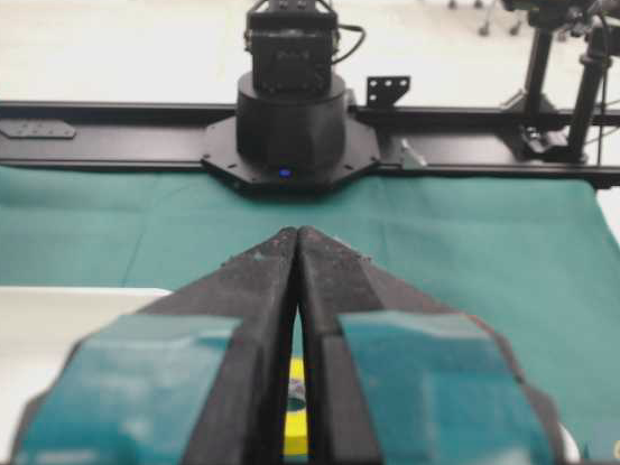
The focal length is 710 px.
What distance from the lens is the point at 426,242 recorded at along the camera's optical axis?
0.71 metres

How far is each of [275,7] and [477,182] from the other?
302 mm

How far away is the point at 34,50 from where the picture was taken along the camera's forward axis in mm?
3581

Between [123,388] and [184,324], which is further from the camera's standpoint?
[184,324]

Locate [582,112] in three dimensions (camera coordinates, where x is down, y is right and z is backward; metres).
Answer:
(-0.144, 0.327, -0.864)

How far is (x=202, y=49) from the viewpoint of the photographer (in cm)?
364.7

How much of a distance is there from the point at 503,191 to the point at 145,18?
12.160ft

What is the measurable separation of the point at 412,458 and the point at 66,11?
4564 mm

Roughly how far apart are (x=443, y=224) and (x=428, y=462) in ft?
2.23

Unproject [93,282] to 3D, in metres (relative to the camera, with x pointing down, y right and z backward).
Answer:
(0.046, -0.195, -0.640)

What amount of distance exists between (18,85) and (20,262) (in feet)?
9.08

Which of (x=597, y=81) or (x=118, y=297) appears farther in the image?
(x=597, y=81)

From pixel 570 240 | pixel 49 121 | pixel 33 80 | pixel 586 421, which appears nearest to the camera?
pixel 586 421

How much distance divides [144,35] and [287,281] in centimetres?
395.2

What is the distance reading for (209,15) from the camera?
164.71 inches

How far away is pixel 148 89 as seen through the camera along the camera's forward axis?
10.358 feet

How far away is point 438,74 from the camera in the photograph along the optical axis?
129.50 inches

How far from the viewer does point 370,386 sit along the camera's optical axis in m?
0.09

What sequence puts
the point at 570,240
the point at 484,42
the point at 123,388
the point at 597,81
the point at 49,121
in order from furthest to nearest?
the point at 484,42 → the point at 49,121 → the point at 597,81 → the point at 570,240 → the point at 123,388

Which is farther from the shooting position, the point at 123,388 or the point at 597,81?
the point at 597,81

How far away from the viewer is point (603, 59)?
818mm

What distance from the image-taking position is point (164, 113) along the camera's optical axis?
943mm

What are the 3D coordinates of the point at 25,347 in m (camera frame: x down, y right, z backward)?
(0.092, -0.225, -0.558)
